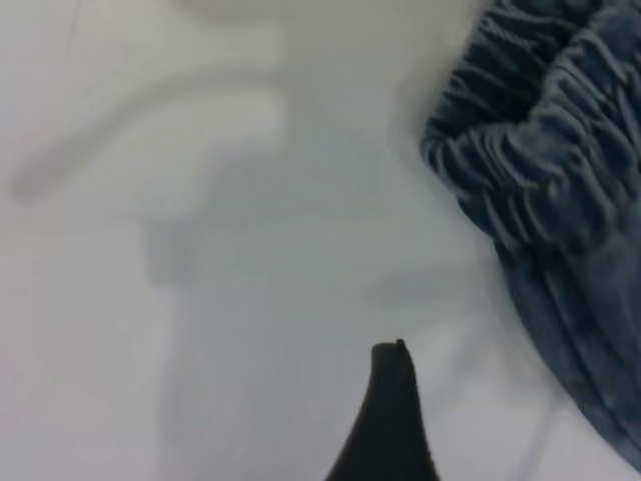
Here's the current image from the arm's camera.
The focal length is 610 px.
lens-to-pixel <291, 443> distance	0.181 m
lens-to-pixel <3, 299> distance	0.166 m
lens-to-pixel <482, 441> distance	0.184 m
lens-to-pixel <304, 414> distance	0.179 m
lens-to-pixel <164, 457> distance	0.180 m
